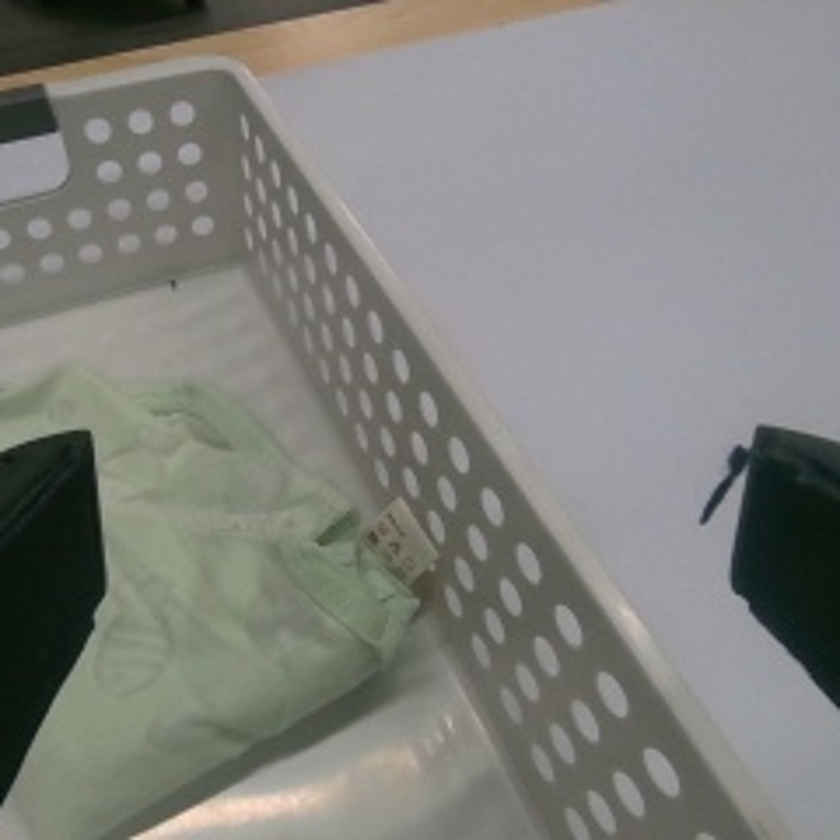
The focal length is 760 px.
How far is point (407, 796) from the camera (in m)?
0.194
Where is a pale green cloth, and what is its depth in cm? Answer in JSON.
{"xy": [257, 614], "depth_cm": 19.5}
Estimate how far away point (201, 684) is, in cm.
18.7
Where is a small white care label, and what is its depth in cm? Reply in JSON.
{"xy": [393, 537], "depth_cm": 21.3}
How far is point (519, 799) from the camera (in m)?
0.193
